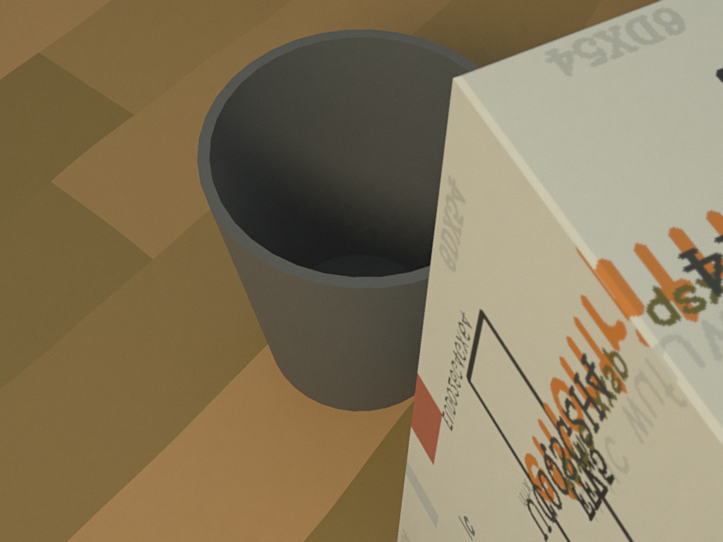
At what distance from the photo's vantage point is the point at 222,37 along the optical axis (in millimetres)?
416

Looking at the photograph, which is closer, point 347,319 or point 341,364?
point 347,319

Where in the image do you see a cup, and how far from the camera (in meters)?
(335,203), 0.338 meters

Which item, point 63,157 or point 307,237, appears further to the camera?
point 63,157

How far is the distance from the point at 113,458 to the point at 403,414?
87mm

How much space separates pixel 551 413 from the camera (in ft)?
0.524

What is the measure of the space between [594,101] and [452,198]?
29mm

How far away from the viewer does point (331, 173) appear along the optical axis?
1.077ft

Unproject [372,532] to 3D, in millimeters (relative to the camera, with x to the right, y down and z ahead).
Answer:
(3, 75, 311)

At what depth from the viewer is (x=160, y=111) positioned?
39.6cm

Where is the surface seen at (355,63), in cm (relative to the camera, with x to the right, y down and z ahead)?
(-0.2, -5.7, 29.9)

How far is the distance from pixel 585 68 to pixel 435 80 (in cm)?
15.2

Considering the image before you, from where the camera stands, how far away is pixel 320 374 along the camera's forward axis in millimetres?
308

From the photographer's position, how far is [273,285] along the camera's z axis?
0.862 feet

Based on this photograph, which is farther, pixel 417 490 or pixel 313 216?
pixel 313 216

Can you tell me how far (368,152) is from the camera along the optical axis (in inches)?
12.74

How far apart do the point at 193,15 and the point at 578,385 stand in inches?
12.33

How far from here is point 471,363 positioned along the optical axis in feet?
0.605
